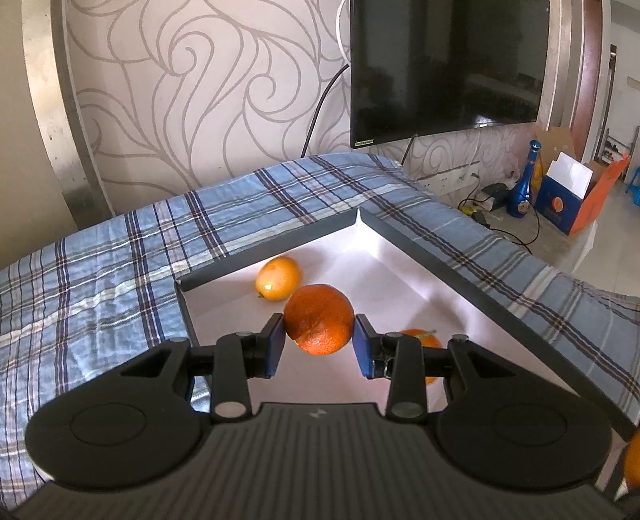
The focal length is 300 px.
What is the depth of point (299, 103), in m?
0.51
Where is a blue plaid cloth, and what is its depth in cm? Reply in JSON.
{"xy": [119, 256], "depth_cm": 28.3}
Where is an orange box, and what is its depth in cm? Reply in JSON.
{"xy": [572, 196], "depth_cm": 82.3}
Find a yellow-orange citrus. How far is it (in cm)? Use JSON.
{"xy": [277, 279], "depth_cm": 22.0}
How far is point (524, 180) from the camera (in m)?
0.90
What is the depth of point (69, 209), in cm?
33.2
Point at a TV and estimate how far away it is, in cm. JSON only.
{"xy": [444, 67], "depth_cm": 52.3}
